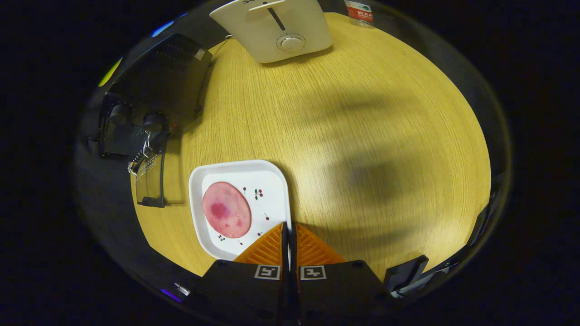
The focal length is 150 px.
Locate the white square plate and estimate the distance from the camera (centimeters). Don't guess: give absent if it isn't shown.
<268, 181>, 15.3 centimeters
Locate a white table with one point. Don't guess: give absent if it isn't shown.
absent
Find the wooden table. Give the pixel, then the depth in centimeters. Don't guess: give absent if it isn't shown.
<361, 136>, 13.1 centimeters
